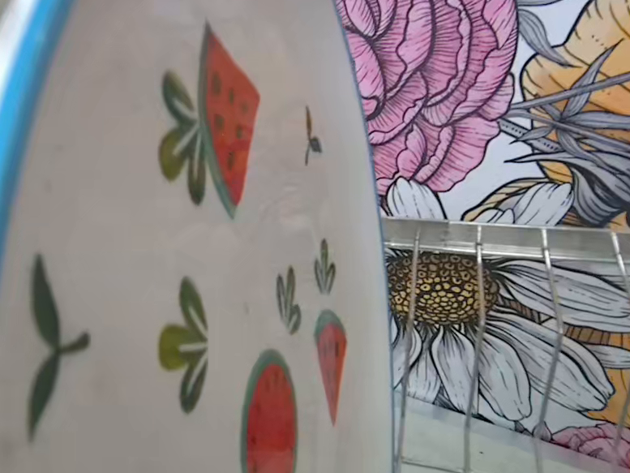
Q1. How far off is the surface at 495,124 from whoever took this picture?
(a) 1327 mm
(b) 450 mm
(c) 773 mm
(d) 2279 mm
A1. b

Q2. Measure how far the surface at 422,164 and the surface at 512,163 are from each other.
(a) 35 mm
(b) 19 mm
(c) 64 mm
A2. c

Q3. The surface at 512,163: less than 900 mm from camera?
(a) Yes
(b) No
A3. a

Q4. how far away is the surface at 370,84 from the camera in this shot
(a) 468 mm
(b) 796 mm
(c) 162 mm
(d) 275 mm
A4. a

Q5. please estimate depth for the surface at 556,201
(a) 463 mm
(b) 2035 mm
(c) 971 mm
A5. a

Q6. Tell me the distance from the camera to the surface at 422,164.
(a) 276 mm
(b) 484 mm
(c) 90 mm
(d) 157 mm
A6. b

Q7. Give me the range from the camera to the surface at 557,77.
(a) 211 mm
(b) 53 mm
(c) 422 mm
(d) 106 mm
A7. c

